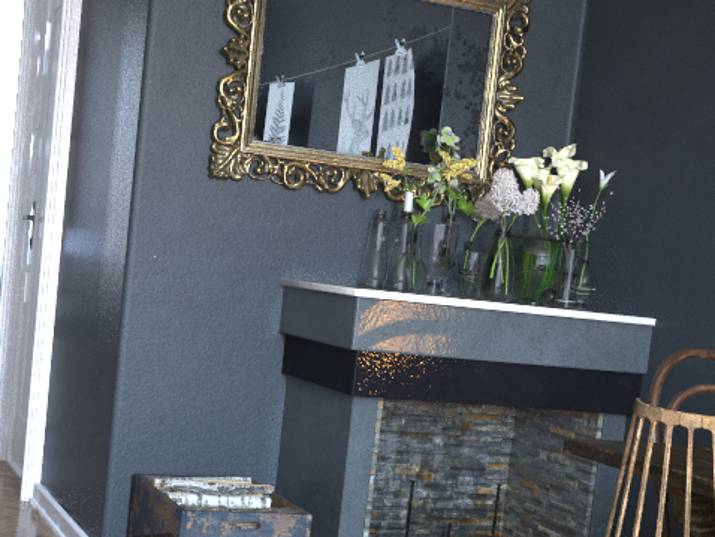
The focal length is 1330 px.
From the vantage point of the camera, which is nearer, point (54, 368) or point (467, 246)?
point (467, 246)

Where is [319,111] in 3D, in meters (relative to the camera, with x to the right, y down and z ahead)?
(-0.12, -0.49, 4.25)

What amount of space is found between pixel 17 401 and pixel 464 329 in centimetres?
274

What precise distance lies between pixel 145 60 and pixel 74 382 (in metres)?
1.22

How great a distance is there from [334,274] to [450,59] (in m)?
0.80

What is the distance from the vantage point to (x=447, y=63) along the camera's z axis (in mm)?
4421

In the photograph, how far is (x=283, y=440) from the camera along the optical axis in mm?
4238

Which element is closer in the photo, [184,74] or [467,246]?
[184,74]

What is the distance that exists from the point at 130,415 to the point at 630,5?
6.78 ft

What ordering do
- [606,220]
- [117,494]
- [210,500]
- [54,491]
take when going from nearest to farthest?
[210,500] < [117,494] < [606,220] < [54,491]

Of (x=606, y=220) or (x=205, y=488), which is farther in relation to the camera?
(x=606, y=220)

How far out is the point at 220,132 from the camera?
13.6ft

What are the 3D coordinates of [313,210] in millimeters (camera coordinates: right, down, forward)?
(-142, -184, 4279)

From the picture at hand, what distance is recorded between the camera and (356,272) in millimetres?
4348

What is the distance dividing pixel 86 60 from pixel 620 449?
2958 mm

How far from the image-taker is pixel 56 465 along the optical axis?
4.80 metres

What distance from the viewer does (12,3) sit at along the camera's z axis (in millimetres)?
9384

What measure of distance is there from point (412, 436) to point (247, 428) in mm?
567

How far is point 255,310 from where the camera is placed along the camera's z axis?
4.22 m

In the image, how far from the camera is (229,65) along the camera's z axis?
4.15 metres

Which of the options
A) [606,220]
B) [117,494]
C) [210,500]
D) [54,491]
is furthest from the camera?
[54,491]

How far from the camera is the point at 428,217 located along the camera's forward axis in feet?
14.6

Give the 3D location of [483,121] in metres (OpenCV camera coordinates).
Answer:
(0.42, -0.48, 4.48)
